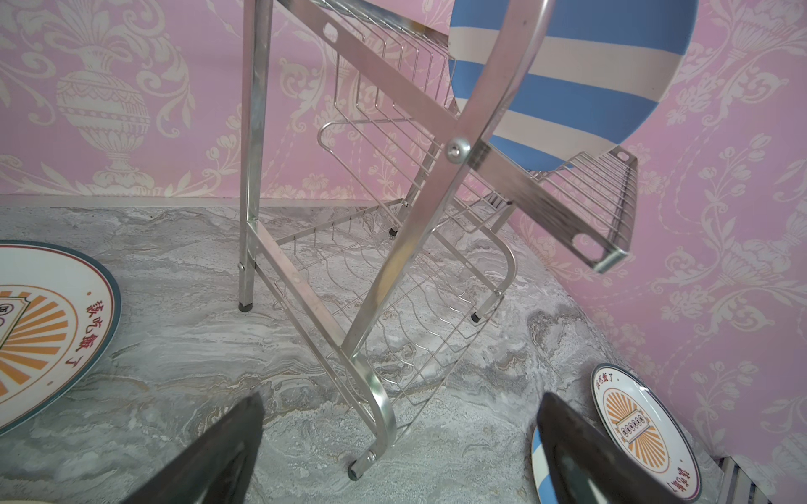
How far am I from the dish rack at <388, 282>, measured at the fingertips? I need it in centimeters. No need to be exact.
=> Measured from the fingertips, the dish rack at <388, 282> is 8 cm away.
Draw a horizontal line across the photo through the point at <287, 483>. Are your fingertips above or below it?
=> In the photo, the fingertips are above the point at <287, 483>.
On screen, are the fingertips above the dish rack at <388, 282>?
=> No.
